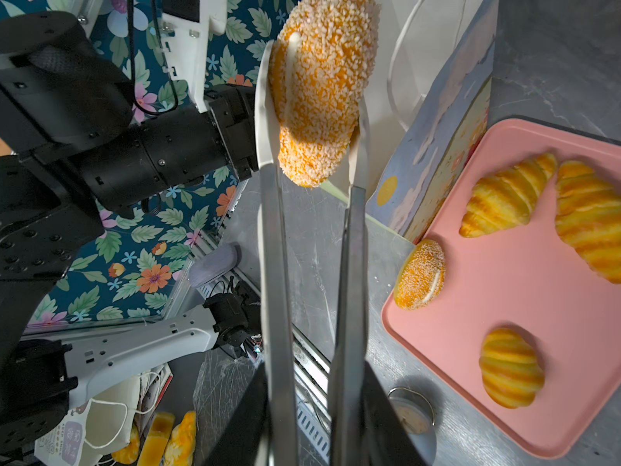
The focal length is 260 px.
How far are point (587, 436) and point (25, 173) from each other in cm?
63.2

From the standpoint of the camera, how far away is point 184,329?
437 mm

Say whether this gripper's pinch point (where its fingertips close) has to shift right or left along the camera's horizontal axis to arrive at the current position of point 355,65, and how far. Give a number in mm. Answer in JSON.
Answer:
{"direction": "right", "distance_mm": 19}

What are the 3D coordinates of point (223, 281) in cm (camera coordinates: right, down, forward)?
(-22.5, 11.9, 69.3)

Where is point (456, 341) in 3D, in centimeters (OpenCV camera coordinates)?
(22.7, 15.6, 40.9)

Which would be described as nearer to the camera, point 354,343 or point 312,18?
point 354,343

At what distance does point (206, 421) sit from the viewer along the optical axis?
2.122ft

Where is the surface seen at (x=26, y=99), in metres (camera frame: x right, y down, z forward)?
(-0.165, -0.073, 0.152)

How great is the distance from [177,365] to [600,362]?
84.6cm

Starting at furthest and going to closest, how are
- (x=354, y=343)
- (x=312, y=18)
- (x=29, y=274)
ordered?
(x=29, y=274) > (x=312, y=18) > (x=354, y=343)

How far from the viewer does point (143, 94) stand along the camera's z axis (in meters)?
0.52

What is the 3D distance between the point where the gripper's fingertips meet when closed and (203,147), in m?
0.20

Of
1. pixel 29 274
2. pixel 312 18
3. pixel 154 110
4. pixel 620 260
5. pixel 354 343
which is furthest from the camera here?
pixel 154 110

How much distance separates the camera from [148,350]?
39.5 centimetres

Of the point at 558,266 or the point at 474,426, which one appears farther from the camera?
the point at 474,426

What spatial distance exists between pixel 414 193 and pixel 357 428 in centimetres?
28.4

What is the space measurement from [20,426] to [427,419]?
0.48m

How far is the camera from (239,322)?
1.619 ft

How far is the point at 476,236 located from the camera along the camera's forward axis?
402 mm

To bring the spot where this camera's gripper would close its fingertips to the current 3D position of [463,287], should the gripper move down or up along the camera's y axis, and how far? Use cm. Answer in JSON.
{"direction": "down", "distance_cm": 3.3}

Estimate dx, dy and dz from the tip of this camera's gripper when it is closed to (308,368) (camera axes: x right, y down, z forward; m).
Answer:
(-0.002, 0.206, 0.437)

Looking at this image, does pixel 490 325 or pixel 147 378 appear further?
pixel 147 378

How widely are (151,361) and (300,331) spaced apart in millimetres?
270

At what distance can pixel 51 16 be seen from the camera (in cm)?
16.2

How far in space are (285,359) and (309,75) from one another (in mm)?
103

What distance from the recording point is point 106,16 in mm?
433

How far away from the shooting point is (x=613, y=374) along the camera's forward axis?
31.9cm
